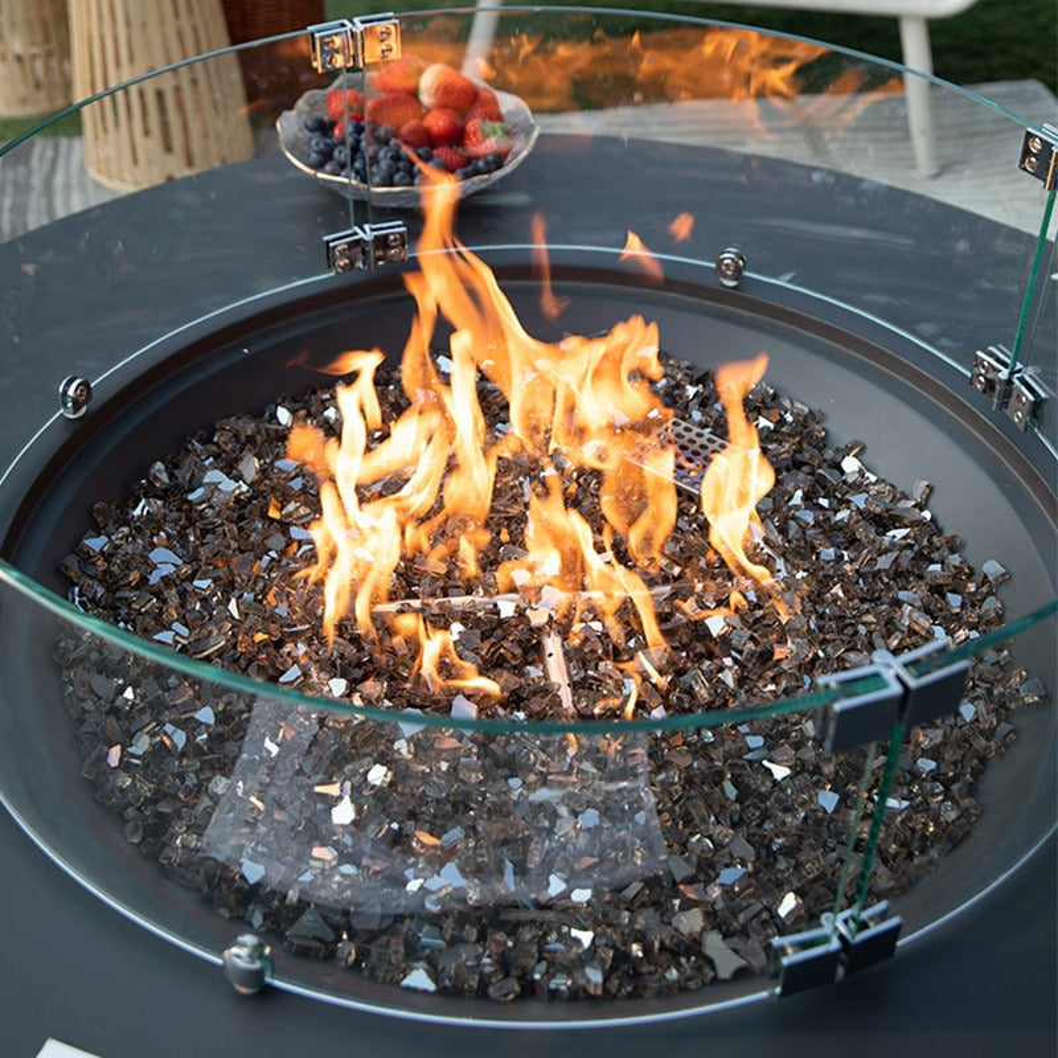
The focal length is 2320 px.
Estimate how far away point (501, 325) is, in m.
1.718
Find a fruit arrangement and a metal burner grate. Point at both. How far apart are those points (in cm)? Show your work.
Fruit arrangement: pixel (406, 127), depth ≈ 169.2 cm
Metal burner grate: pixel (693, 452), depth ≈ 165.8 cm
Gap across the image ≈ 31.5 cm
Depth gap = 169.2 − 165.8 = 3.4 cm
Straight-line distance = √(gap across the image² + depth gap²) = √(31.5² + 3.4²) = 31.7 cm
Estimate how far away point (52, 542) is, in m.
1.510
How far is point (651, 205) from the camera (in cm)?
172.5
